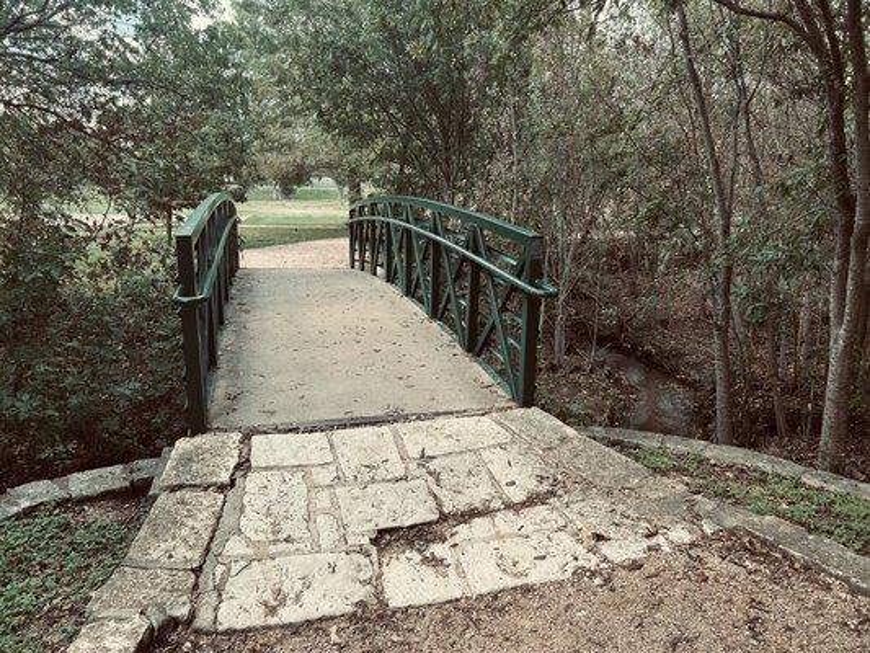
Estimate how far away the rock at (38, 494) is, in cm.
369.9
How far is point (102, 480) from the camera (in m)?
3.871
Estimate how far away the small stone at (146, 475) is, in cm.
399.4
